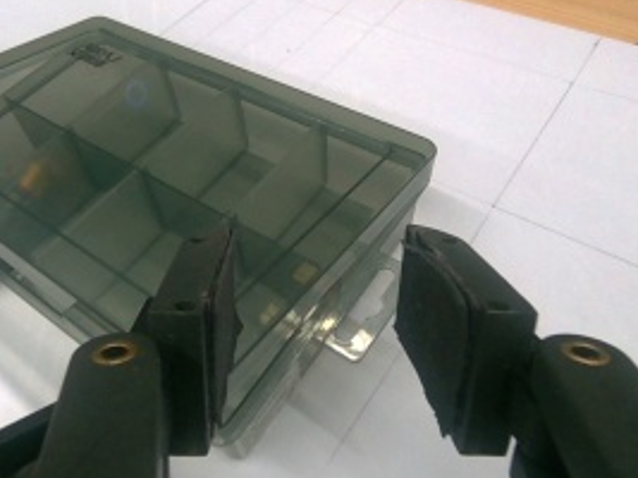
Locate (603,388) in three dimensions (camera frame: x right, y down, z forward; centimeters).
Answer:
(3.5, 1.8, 6.6)

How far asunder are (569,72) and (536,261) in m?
0.134

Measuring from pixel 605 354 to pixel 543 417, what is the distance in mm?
13

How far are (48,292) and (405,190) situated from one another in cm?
13.2

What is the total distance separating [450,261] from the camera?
9.0cm

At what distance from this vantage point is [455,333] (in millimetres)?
81

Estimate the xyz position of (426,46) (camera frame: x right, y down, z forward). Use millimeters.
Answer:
(63, -115, 321)

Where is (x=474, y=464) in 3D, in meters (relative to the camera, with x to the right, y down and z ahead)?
(0.052, 0.077, 0.178)

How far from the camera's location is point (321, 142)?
8.88 inches

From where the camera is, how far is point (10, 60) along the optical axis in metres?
0.238

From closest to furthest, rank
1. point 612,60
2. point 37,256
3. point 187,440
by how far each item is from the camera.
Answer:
point 187,440, point 37,256, point 612,60

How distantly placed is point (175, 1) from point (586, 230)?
30.3 cm

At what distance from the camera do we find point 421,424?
18.6cm

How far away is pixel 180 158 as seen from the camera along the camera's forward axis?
22.7 cm

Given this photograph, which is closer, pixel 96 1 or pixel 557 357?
pixel 557 357

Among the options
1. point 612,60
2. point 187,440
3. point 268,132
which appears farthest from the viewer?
point 612,60

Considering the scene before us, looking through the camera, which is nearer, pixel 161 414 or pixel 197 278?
pixel 161 414

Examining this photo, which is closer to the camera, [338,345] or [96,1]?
[338,345]

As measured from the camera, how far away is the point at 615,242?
0.232 m

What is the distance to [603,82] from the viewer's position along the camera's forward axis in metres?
0.295

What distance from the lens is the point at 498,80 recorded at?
30.0 cm

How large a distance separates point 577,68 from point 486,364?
27.9cm

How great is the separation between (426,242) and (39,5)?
1.291ft
